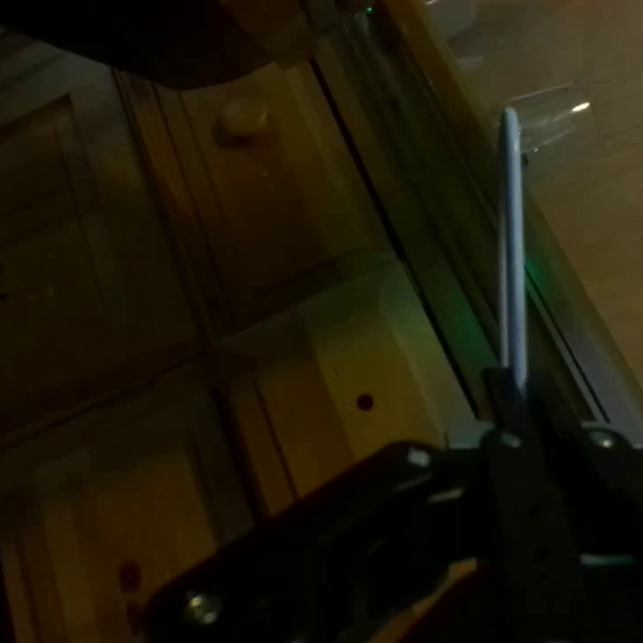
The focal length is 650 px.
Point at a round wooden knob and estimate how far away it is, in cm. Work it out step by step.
Pixel: (244, 117)
Endpoints: (221, 117), (268, 117)
Size in pixels = 268 − 221 = 47 px
Physical size ≈ 4.5 cm
Depth = focal length × physical size ÷ size in pixels = 650 × 4.5 ÷ 47 = 62.2 cm
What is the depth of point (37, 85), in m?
0.701
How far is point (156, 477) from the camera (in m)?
0.533
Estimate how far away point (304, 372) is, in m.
0.459
